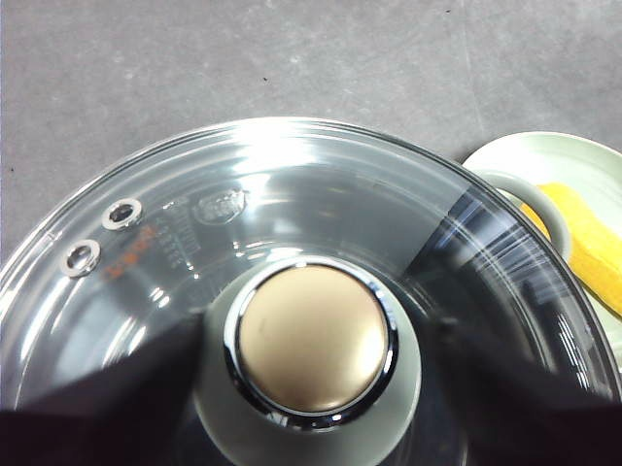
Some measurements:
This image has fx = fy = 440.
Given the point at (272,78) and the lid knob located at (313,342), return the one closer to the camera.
The lid knob located at (313,342).
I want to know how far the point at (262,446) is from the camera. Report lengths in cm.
12.0 centimeters.
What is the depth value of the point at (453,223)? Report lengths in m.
0.214 meters.
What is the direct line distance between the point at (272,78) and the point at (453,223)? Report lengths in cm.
29.0 centimeters.
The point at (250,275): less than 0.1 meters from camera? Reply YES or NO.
NO.
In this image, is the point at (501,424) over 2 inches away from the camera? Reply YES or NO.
YES.
